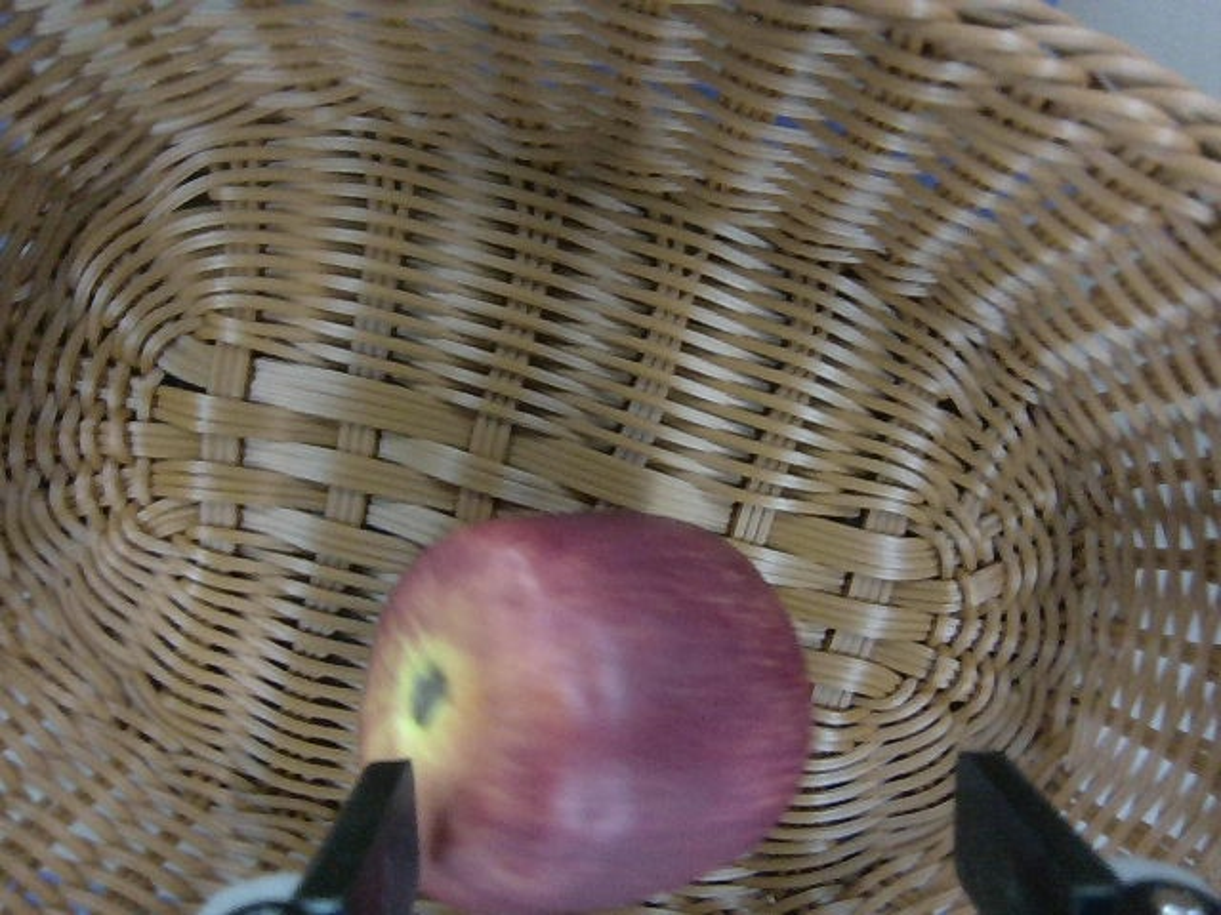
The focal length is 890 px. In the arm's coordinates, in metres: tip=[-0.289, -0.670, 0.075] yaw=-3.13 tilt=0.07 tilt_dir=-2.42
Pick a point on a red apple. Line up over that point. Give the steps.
Red apple: at (592, 715)
Where the gripper would land: (679, 776)
Offset right in the picture ≈ -0.016 m
Offset up in the picture ≈ 0.013 m
Picture right, in the arm's axes = (cos(yaw), sin(yaw)) = (cos(-3.13), sin(-3.13)) = (-1.000, -0.012)
Picture up, in the arm's axes = (-sin(yaw), cos(yaw)) = (0.012, -1.000)
Move = offset right × picture right + offset up × picture up = -0.016 × (-1.000, -0.012) + 0.013 × (0.012, -1.000) = (0.016, -0.013) m
New position = tip + move = (-0.289, -0.670) + (0.016, -0.013) = (-0.273, -0.683) m
Distance to move = √(0.016² + (-0.013)²) = 0.021 m
Already lined up (within 0.02 m)? 0.021 ≥ 0.02, so no
